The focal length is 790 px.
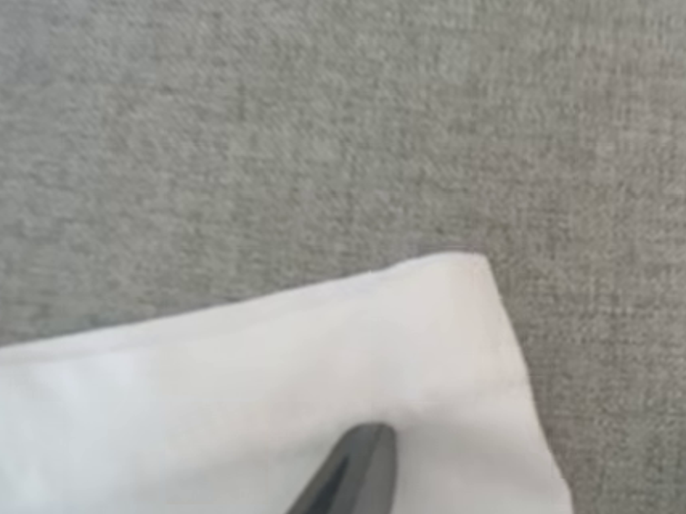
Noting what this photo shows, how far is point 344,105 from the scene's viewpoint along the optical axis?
147mm

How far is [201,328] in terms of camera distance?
135 millimetres

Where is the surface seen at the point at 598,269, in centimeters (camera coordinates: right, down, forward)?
(4.1, 0.1, 12.8)

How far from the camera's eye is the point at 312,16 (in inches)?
6.05

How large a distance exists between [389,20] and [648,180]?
0.05m

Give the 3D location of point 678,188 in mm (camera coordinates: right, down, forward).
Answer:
(56, -13, 129)

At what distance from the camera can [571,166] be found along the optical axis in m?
0.14

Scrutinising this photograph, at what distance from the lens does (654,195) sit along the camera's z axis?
13.0 centimetres

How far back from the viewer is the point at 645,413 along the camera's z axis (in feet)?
0.38

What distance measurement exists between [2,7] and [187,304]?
6.5 cm

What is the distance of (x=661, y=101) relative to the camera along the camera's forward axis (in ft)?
0.44

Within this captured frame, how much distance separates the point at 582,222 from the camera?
0.13 meters

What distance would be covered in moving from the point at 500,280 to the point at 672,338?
30mm

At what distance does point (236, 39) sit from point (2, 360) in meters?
0.07

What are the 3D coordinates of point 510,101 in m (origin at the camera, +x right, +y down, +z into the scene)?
(0.029, -0.027, 0.141)

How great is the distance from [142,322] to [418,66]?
63 mm

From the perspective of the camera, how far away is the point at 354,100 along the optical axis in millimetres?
147
